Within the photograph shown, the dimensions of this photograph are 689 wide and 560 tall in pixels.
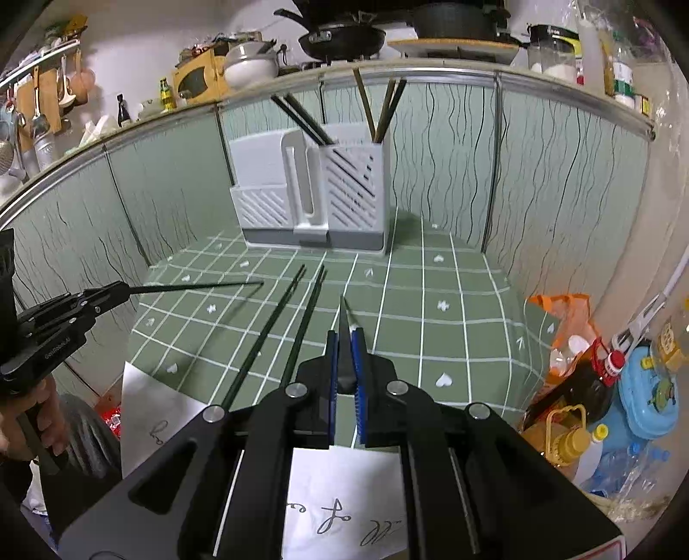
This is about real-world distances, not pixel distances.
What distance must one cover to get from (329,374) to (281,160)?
33.1 cm

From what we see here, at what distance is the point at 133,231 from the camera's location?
62.1 centimetres

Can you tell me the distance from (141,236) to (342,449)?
0.83m

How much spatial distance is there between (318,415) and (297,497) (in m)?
0.15

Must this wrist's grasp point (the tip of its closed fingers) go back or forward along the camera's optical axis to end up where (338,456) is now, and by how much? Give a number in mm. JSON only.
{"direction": "forward", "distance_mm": 47}

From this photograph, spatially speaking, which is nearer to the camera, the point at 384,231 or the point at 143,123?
the point at 384,231

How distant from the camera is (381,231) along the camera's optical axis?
0.36 metres

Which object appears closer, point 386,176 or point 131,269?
point 386,176

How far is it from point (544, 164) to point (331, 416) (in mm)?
643

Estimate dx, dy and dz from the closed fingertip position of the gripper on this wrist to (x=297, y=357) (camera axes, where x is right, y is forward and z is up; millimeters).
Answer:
(-46, 127, -47)

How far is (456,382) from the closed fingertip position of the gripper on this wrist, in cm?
14.9

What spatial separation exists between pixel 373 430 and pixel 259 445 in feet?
0.11

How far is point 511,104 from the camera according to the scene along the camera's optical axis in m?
0.39

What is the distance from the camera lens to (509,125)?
418 mm

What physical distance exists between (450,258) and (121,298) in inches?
16.03

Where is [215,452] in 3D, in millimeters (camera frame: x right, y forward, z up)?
(-33, 52, -47)

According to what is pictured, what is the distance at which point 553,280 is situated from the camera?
21.96 inches

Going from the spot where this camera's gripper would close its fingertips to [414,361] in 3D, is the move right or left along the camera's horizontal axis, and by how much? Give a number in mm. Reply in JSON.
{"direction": "right", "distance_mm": 69}

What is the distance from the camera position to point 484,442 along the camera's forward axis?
0.174 feet

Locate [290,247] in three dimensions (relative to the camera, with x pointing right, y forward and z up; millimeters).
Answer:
(-82, 417, 46)

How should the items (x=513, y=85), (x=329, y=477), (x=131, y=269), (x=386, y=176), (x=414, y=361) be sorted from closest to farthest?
1. (x=329, y=477)
2. (x=414, y=361)
3. (x=386, y=176)
4. (x=513, y=85)
5. (x=131, y=269)

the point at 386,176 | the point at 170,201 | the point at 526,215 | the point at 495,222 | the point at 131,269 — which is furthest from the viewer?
the point at 170,201

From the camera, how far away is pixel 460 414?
0.07 metres

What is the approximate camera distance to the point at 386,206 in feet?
1.14

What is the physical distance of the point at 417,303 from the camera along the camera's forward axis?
0.992 feet

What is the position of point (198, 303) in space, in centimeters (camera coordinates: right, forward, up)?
(-20.4, 33.6, -3.9)

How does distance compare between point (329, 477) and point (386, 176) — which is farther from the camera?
point (386, 176)
